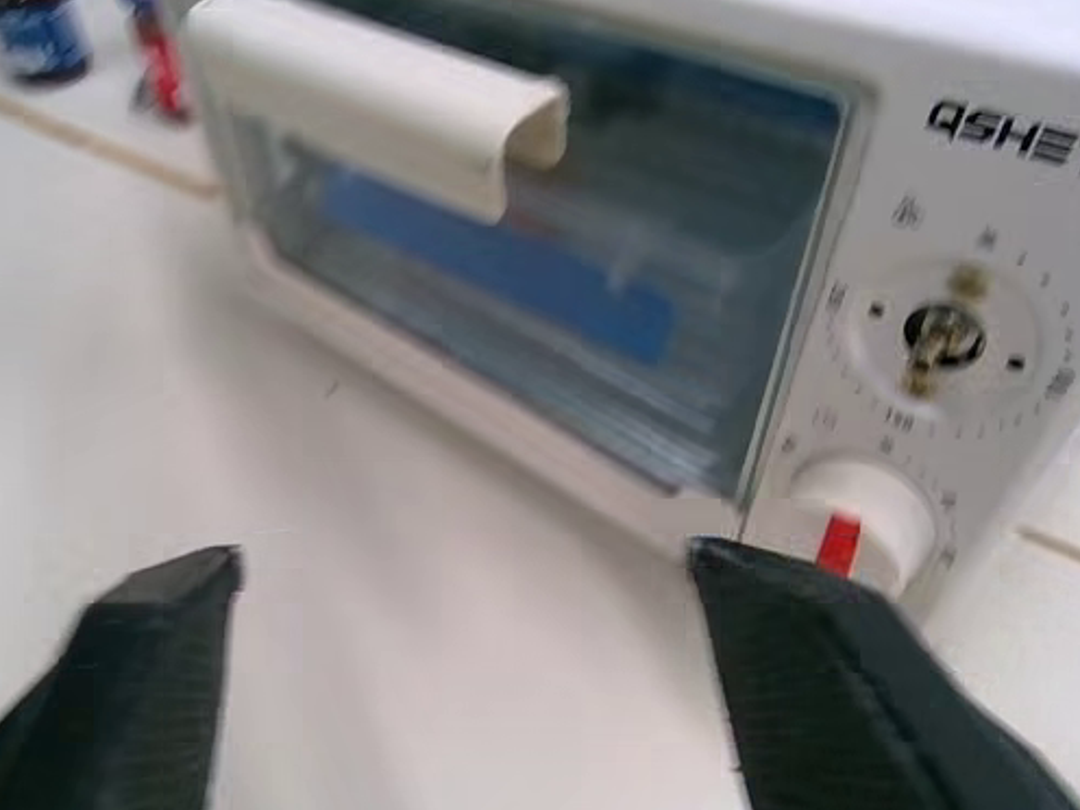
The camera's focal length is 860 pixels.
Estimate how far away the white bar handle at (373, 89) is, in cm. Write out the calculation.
Actual size ≈ 3.4 cm
Endpoints: (350, 161), (393, 29)
Size in the image = √((393 - 350)² + (161 - 29)²) = 139 px
Distance from the camera = focal length × actual size / size in the image = 860 × 3.4 / 139 = 21.0 cm
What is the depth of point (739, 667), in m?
0.09
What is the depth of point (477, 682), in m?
0.28
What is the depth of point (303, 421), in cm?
36.7
